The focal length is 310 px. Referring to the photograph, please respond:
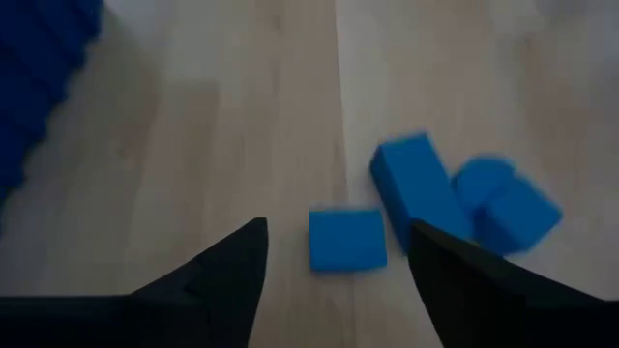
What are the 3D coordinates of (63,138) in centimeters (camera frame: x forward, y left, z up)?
(20.4, 16.4, 2.5)

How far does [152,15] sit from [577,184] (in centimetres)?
33.2

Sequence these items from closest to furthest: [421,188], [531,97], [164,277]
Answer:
[164,277], [421,188], [531,97]

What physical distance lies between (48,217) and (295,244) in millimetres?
147

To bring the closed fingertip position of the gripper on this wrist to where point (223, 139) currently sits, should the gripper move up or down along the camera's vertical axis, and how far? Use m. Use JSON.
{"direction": "up", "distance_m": 0.043}

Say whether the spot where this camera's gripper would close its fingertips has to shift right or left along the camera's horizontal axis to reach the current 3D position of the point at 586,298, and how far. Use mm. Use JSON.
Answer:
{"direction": "right", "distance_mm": 37}

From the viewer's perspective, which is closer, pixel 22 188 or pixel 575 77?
pixel 22 188

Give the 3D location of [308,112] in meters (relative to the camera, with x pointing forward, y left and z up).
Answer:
(0.215, 0.003, 0.044)

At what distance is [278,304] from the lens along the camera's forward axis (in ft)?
0.547

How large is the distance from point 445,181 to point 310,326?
0.340ft

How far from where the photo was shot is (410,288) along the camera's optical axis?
6.73 inches

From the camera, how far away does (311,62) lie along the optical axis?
233 mm

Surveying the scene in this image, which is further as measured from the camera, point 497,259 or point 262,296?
point 262,296

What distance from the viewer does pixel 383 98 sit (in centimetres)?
22.1

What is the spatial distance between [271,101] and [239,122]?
0.027 metres

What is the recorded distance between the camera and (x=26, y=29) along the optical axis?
0.182 m

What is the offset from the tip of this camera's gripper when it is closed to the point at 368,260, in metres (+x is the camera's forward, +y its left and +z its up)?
(0.044, -0.018, -0.022)

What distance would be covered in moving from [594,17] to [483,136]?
163 millimetres

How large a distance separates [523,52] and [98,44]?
328mm

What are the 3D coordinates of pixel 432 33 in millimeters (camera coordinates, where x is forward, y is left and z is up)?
(247, -96, 114)

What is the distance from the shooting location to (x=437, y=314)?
3.42 inches

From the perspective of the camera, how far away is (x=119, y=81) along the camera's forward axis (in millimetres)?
224

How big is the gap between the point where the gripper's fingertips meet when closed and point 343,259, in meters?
0.049

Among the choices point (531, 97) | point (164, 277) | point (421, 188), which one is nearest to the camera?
point (164, 277)

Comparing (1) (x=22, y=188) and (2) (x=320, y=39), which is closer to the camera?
(1) (x=22, y=188)

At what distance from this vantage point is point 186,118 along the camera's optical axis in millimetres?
212

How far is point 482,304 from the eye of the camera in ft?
0.223
